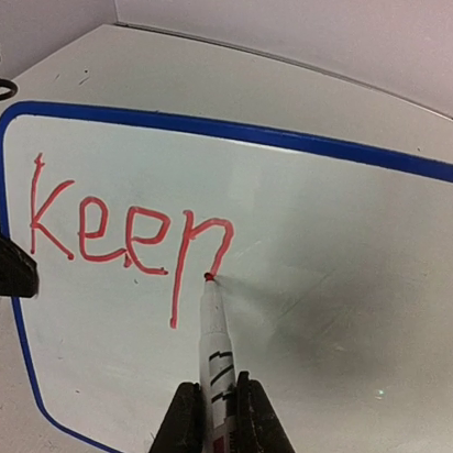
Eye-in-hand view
[request] remaining TCP advance to the board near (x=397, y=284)?
[reply] 3.8 centimetres.
[request] Gripper-to-marker alignment offset, please.
[reply] 0.2 centimetres left and 0.6 centimetres up, roughly.
[request] Give me the in-plane correction for aiming the gripper at the board.
[reply] Just 6.2 centimetres right and 0.8 centimetres up.
